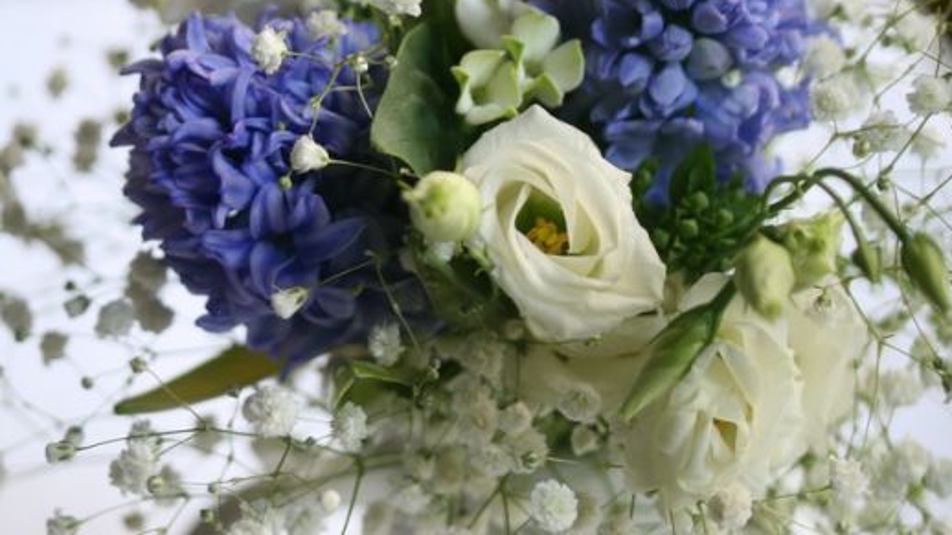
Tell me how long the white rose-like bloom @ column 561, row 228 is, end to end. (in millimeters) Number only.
48
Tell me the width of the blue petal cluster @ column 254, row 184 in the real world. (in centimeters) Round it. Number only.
5
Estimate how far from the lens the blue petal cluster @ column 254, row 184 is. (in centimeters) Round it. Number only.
59
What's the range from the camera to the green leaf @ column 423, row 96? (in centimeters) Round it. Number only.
61
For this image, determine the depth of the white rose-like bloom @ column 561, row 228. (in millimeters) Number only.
606
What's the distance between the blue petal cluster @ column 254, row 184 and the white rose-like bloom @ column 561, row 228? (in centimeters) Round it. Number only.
7
